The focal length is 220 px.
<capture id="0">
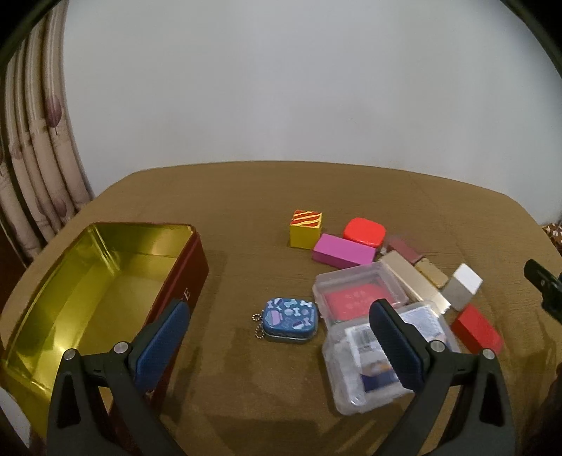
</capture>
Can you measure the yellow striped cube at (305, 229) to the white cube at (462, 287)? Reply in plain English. The yellow striped cube at (305, 229) and the white cube at (462, 287) are 0.209 metres apart.
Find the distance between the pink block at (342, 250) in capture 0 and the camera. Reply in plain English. Relative to the camera, the pink block at (342, 250) in capture 0 sits at a depth of 0.254 metres.
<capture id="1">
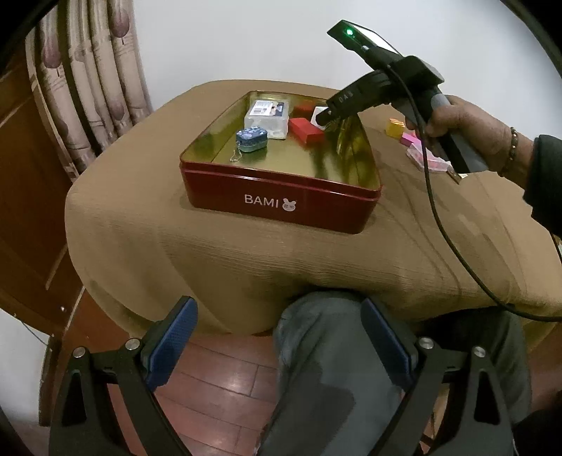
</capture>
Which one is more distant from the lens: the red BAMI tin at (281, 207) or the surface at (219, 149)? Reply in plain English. Measured from the camera, the farther of the red BAMI tin at (281, 207) and the surface at (219, 149) is the surface at (219, 149).
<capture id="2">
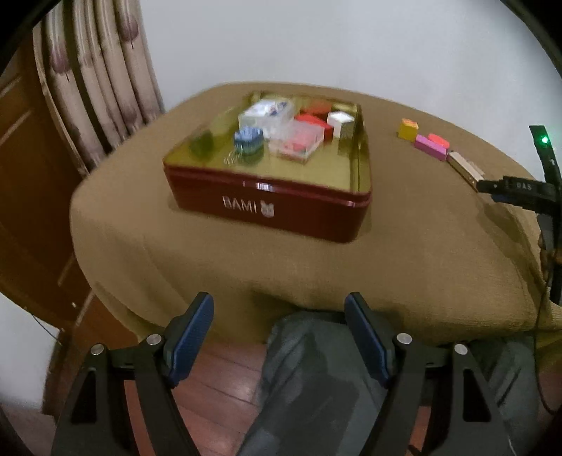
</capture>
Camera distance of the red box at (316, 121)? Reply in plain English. From the lens, the red box at (316, 121) is about 0.279 metres away.
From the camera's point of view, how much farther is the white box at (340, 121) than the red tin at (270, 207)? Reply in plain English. Along the viewing axis, the white box at (340, 121) lies beyond the red tin at (270, 207) by 0.106 metres.
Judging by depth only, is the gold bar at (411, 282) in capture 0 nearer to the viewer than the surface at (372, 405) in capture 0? no
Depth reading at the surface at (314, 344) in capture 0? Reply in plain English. The range from the camera to the surface at (314, 344) in capture 0 is 0.181 metres.
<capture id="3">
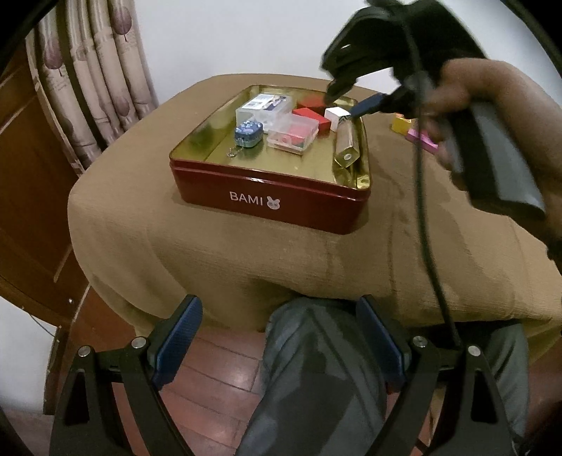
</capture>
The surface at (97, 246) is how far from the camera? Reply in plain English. Looking through the camera, the surface at (97, 246) is about 0.249 metres away.
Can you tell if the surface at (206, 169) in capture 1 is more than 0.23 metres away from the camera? no
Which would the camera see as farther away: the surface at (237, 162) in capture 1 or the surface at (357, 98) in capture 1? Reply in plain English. Given the surface at (237, 162) in capture 1 and the surface at (357, 98) in capture 1, the farther one from the lens is the surface at (237, 162) in capture 1.
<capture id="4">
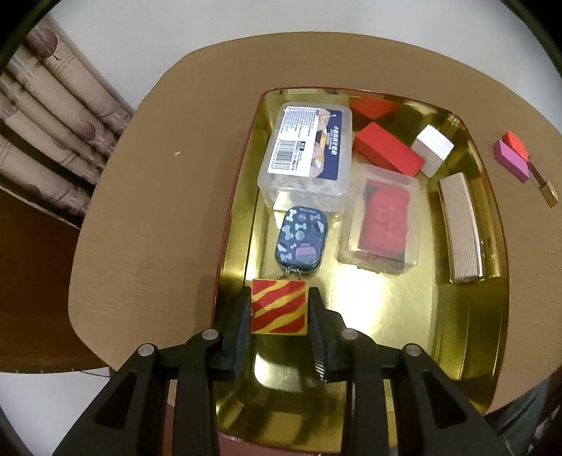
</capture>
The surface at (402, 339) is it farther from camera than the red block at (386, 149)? no
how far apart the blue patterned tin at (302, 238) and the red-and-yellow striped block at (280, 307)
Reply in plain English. Between the blue patterned tin at (302, 238) and the red-and-yellow striped block at (280, 307), the distance is 0.043 metres.
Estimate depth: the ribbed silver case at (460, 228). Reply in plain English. The ribbed silver case at (460, 228) appears at a camera distance of 0.116 metres.
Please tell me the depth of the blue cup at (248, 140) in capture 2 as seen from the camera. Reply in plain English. From the lens, the blue cup at (248, 140) in capture 2 is about 0.232 metres away.
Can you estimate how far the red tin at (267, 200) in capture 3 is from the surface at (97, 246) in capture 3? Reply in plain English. The straight-line distance between the surface at (97, 246) in capture 3 and the red tin at (267, 200) in capture 3 is 0.292 metres.
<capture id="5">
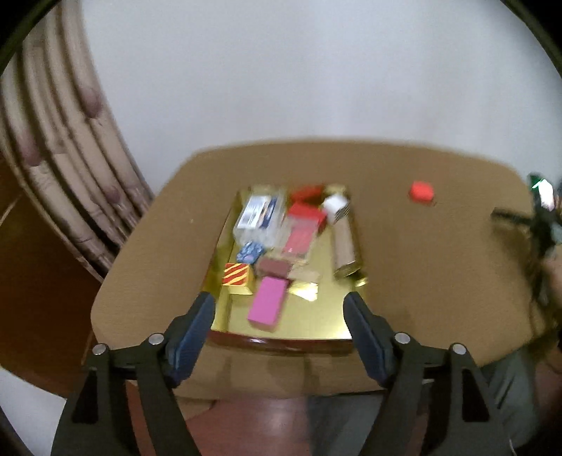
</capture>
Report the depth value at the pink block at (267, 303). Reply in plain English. The pink block at (267, 303) lies at roughly 0.235 metres from the camera.
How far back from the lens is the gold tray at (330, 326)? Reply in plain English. The distance between the lens and the gold tray at (330, 326) is 0.227 metres.
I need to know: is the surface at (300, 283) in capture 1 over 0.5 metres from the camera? no
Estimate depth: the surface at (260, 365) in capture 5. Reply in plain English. The surface at (260, 365) in capture 5 sits 0.203 metres from the camera.
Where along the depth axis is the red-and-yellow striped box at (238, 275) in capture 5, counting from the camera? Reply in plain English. Along the camera's viewing axis, the red-and-yellow striped box at (238, 275) in capture 5 is 0.244 metres out.
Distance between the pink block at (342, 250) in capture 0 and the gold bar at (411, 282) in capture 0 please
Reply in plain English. The distance separating the pink block at (342, 250) in capture 0 and the gold bar at (411, 282) in capture 0 is roughly 0.092 metres.
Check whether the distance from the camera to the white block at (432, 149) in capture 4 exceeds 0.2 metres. no
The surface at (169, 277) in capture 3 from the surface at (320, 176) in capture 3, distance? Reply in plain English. The Euclidean distance from the surface at (169, 277) in capture 3 to the surface at (320, 176) in capture 3 measures 0.218 metres.
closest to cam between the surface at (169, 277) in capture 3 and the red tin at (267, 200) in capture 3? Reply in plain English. Of the two, the surface at (169, 277) in capture 3 and the red tin at (267, 200) in capture 3, the one nearest the camera is the red tin at (267, 200) in capture 3.
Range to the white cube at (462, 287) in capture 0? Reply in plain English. Relative to the camera, the white cube at (462, 287) in capture 0 sits at a depth of 0.175 metres.
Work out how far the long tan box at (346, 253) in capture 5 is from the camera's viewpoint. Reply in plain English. The camera sees the long tan box at (346, 253) in capture 5 at a depth of 0.257 metres.
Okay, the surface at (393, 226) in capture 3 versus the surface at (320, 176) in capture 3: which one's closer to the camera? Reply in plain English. Looking at the surface at (393, 226) in capture 3 and the surface at (320, 176) in capture 3, what sits nearer the lens is the surface at (393, 226) in capture 3.
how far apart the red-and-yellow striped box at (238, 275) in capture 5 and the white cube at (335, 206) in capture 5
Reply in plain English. The distance of the red-and-yellow striped box at (238, 275) in capture 5 from the white cube at (335, 206) in capture 5 is about 0.174 metres.
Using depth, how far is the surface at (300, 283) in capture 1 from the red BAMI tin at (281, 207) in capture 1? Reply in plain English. A straight line from the surface at (300, 283) in capture 1 to the red BAMI tin at (281, 207) in capture 1 would be 0.070 metres long.
